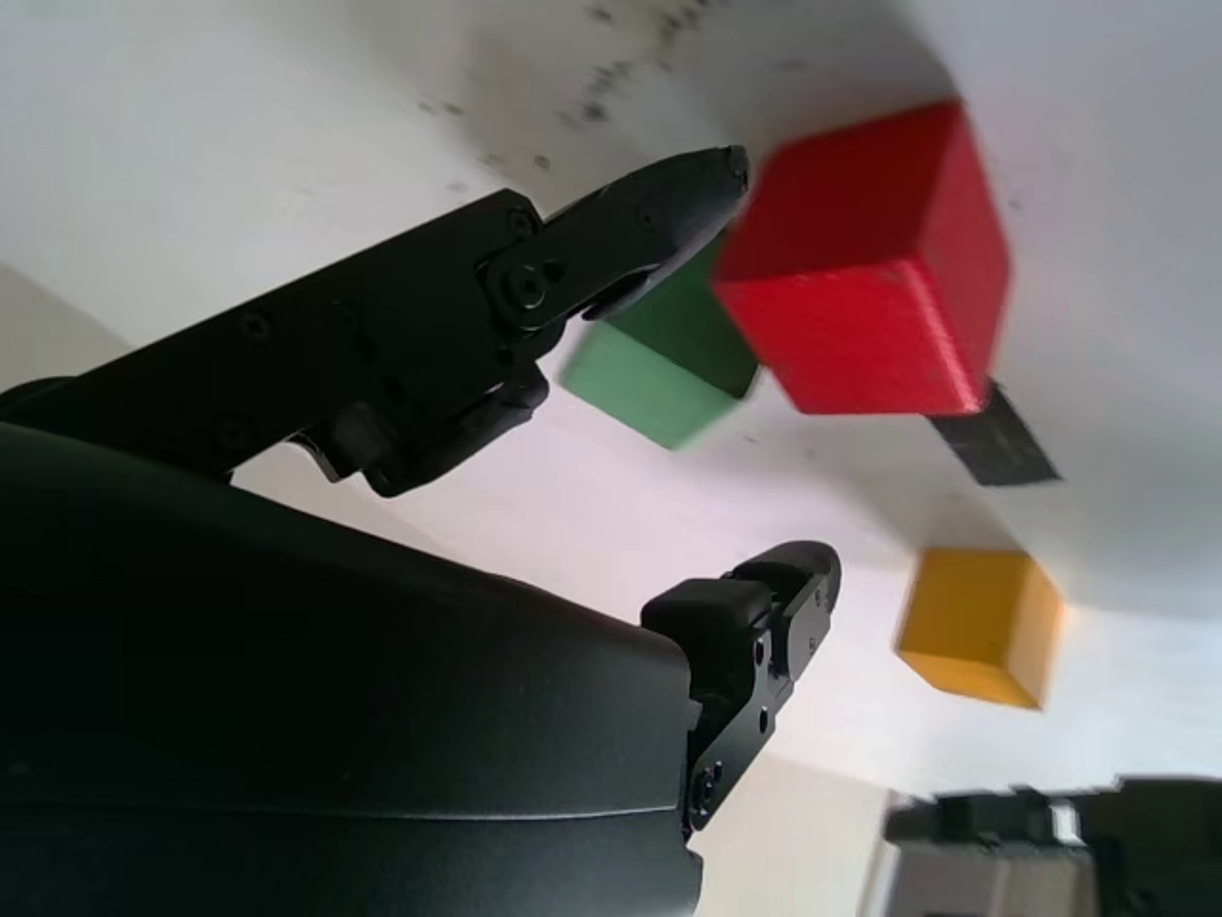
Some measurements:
the yellow block at pixel (982, 621) real width	6.0 cm
object width the red block at pixel (863, 272)	6.7 cm
d(the red block at pixel (863, 272), the yellow block at pixel (982, 621))	20.5 cm
measured depth of the red block at pixel (863, 272)	14.7 cm
